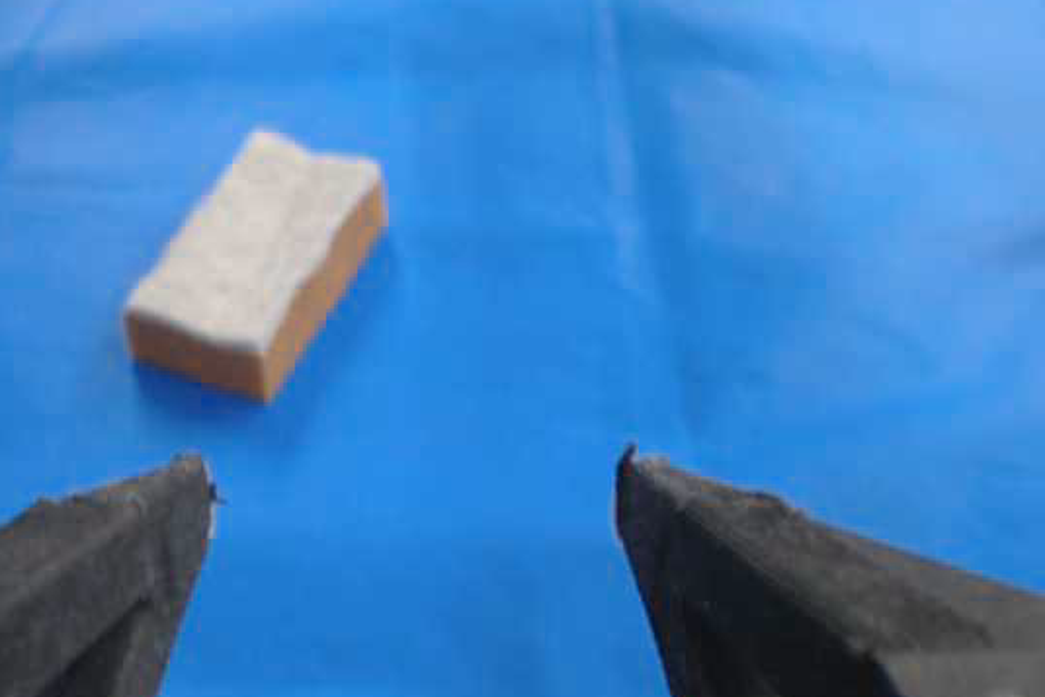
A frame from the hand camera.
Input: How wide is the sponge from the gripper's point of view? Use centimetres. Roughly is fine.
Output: ~6 cm.
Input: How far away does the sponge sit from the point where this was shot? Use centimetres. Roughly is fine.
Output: ~44 cm.
